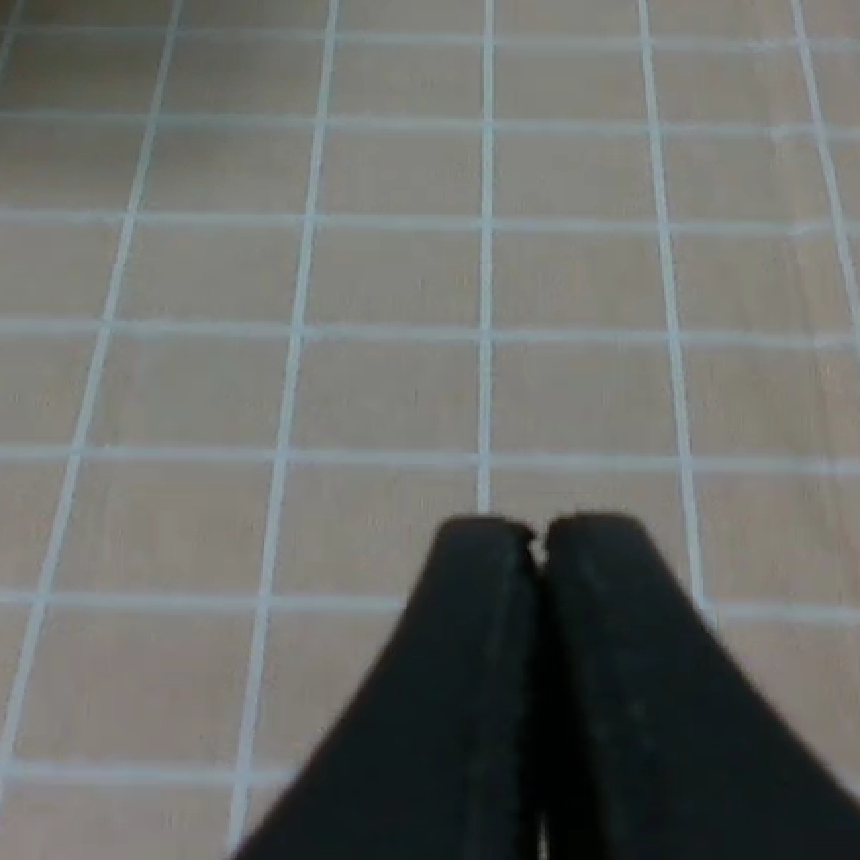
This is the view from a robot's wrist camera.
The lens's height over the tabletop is 337 mm.
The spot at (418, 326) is 0 mm above the tabletop.
